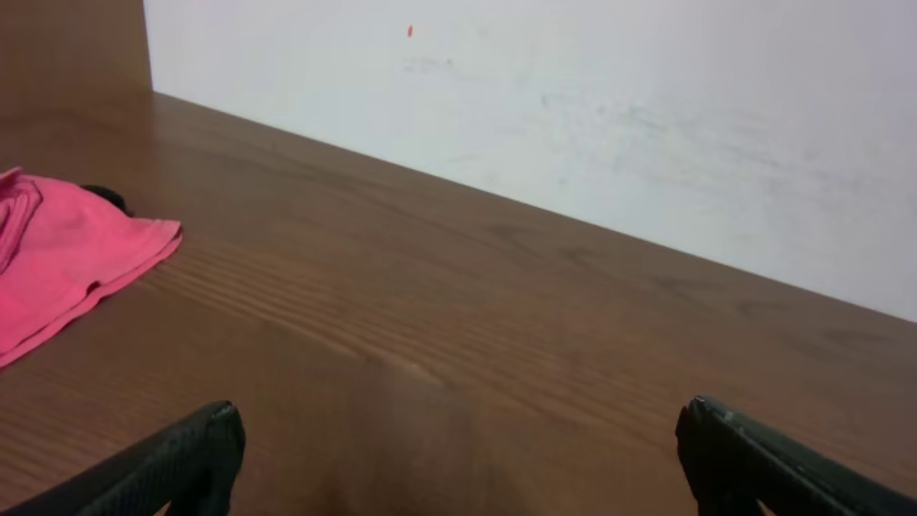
<question>Lateral shift needed to align the end effector with the cloth at <78, 250>? Give it in mm. No need to be exact. Answer in JSON. Count right as positive.</question>
<answer>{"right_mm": -285}</answer>
<question>What is the forward (approach-axis) distance from the jaw tips to the cloth at <78, 250>? Give it in mm. No need to be exact. Answer in JSON.</question>
<answer>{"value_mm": 239}</answer>
